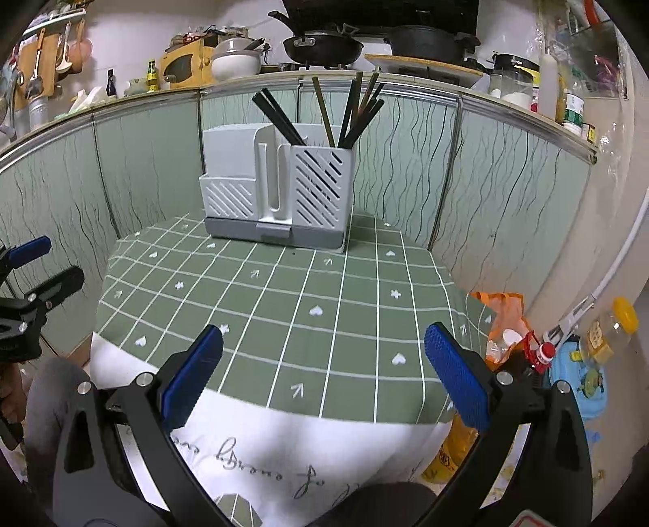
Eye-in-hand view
What's the camera's distance to the table at 284,308? Reply in plain English.
The camera sees the table at 284,308 at a depth of 11.4 inches.

Please tell me whether the microwave at 183,67 or the rack at 280,195 is farther from the camera. Reply in plain English.
Between the microwave at 183,67 and the rack at 280,195, the one lying at greater depth is the microwave.

From the camera, how far is the wok at 323,47? Reply in plain English.
The wok at 323,47 lies at roughly 26.1 inches from the camera.

Am I right that the cabinet doors at 406,162 is closer to the camera than the spot at pixel 337,178, or not? (Y/N)
N

How far away does the spot at pixel 215,169 sit from the point where this was shot? Reply in plain English.
Relative to the camera, the spot at pixel 215,169 sits at a depth of 14.2 inches.

What's the camera's distance to the spot at pixel 386,387? Reply in plain English.
Seen from the camera, the spot at pixel 386,387 lies at a depth of 8.4 inches.

Please determine how far apart the spot at pixel 391,200 and the cabinet doors at 406,162 are. Reply in plain English.
As the crow flies, the spot at pixel 391,200 to the cabinet doors at 406,162 is 4.7 inches.

